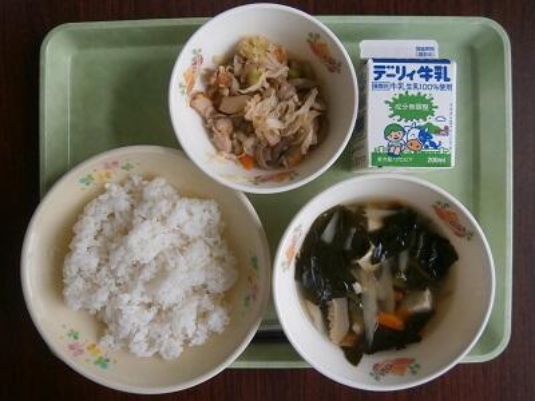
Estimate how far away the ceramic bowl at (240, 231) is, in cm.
29.6
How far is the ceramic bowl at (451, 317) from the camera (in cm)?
29.2
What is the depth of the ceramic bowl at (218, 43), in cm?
29.4
